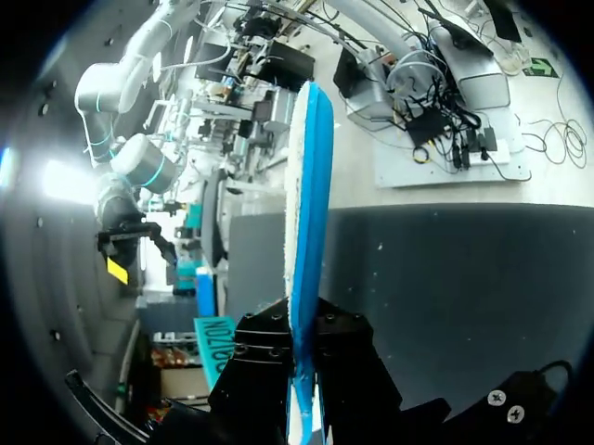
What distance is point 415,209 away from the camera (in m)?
0.160

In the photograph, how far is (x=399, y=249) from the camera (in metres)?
0.171

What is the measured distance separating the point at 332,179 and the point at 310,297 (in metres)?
1.340

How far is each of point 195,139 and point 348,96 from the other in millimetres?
3320

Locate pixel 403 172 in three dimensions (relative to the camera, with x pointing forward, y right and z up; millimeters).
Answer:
(821, 483, 260)

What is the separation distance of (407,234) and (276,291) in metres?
0.287

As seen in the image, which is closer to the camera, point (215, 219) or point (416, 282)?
point (416, 282)

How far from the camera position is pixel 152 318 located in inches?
55.01

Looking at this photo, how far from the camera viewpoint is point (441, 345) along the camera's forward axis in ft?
0.383

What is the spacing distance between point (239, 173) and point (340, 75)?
2.858 metres

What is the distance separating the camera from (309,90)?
0.062 m

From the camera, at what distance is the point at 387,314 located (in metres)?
0.172

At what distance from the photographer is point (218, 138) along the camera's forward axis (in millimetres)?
3360

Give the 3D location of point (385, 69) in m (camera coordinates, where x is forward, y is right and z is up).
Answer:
(0.664, 0.414, 0.782)

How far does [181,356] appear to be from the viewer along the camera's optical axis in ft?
9.662

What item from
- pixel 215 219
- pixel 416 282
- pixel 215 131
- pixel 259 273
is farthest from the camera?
pixel 215 131

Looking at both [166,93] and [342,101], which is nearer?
[342,101]
